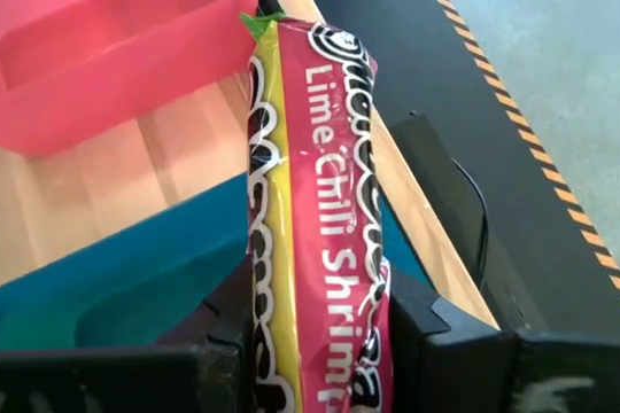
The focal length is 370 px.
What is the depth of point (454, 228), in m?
0.576
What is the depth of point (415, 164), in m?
0.608
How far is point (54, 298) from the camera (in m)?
0.197
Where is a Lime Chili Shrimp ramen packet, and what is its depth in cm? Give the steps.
Pixel: (319, 264)
Opposite edges: (250, 216), (379, 212)
Size in the image = sqrt((379 - 250)^2 + (216 - 212)^2) = 129 px
Physical size: about 2.4 cm
Depth = focal length * physical size / size in the image = 370 * 2.4 / 129 = 6.9 cm
